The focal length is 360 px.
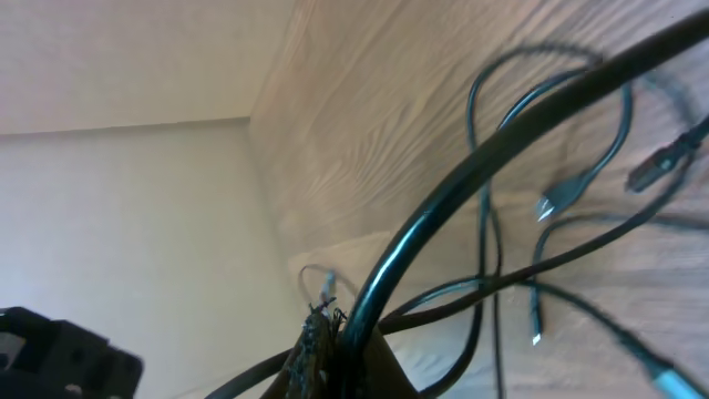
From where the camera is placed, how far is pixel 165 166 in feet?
2.905

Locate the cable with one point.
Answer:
[443,200]

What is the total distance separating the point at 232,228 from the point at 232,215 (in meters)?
0.035

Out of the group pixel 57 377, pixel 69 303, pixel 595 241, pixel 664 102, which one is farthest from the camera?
pixel 69 303

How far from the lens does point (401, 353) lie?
0.512m

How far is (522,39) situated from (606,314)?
0.203 metres

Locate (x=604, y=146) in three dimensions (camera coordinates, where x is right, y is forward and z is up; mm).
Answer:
(160, 226, 32)

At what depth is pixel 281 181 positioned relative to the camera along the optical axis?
0.820 metres

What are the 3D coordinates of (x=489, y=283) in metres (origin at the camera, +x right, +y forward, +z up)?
(0.125, 0.326, -0.078)

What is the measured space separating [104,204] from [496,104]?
867mm

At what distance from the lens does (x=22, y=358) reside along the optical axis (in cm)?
14.6

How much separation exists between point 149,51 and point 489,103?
55.5cm

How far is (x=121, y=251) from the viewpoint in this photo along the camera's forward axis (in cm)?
81.3

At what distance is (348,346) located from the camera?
7.2cm

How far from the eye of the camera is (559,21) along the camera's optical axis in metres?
0.233

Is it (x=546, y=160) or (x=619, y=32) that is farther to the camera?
(x=546, y=160)

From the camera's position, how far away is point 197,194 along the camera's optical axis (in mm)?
906

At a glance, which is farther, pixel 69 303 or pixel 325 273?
pixel 69 303
